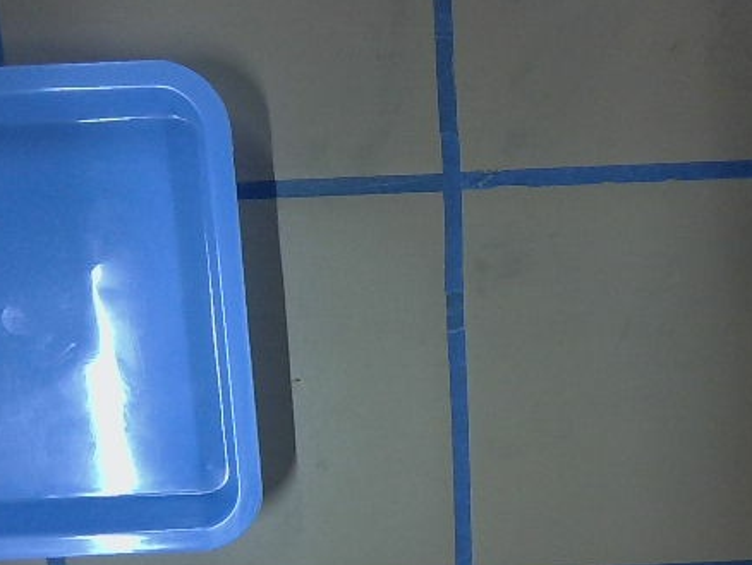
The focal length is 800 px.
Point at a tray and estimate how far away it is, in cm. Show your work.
Position in the image: (74, 413)
Endpoints: (55, 65), (78, 554)
Size in pixels = √((78 − 55)² + (554 − 65)²) = 490 px
Physical size ≈ 26.6 cm
Distance from the camera = focal length × physical size / size in pixels = 800 × 26.6 / 490 = 43.4 cm
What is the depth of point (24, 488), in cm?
47.3
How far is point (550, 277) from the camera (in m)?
0.457
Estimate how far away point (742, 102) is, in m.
0.441
